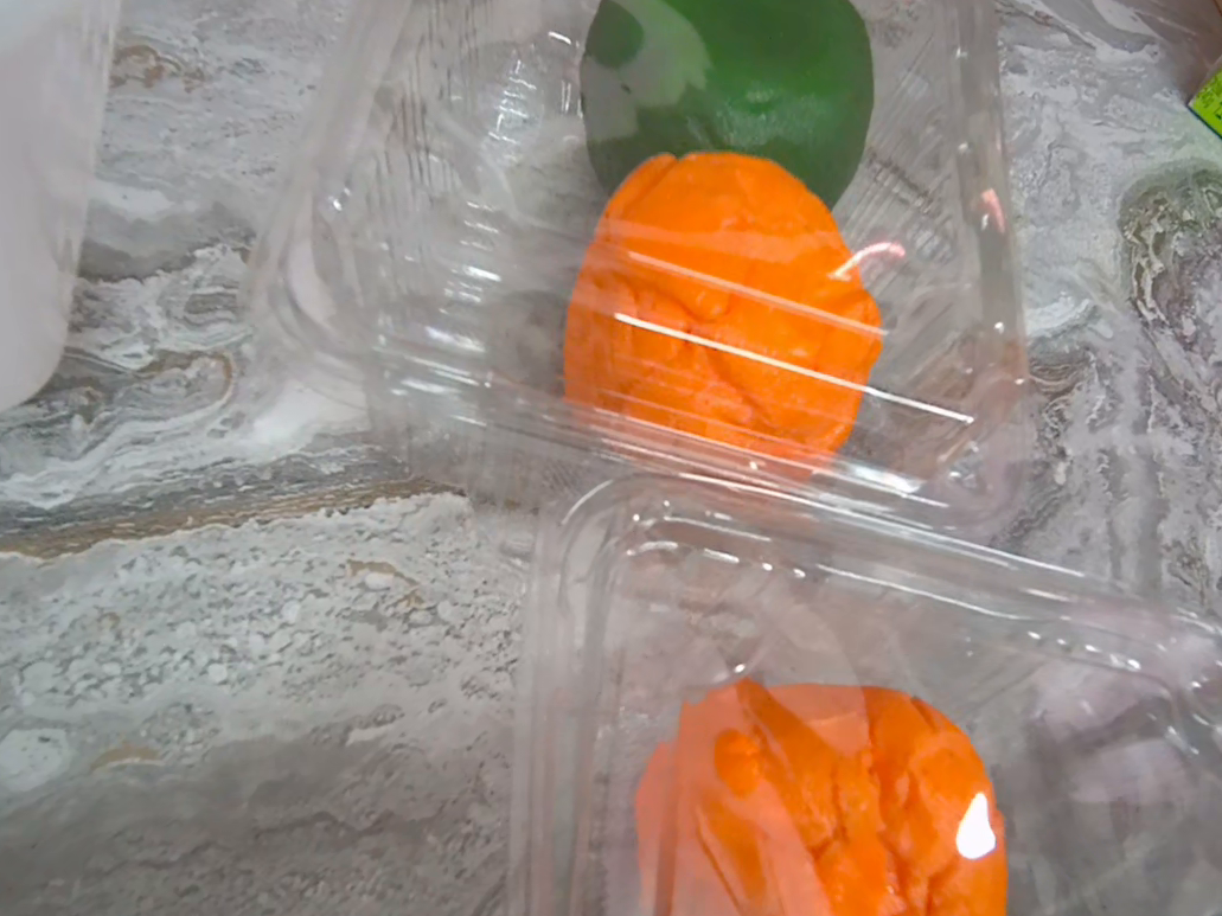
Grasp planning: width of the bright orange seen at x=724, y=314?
0.06 meters.
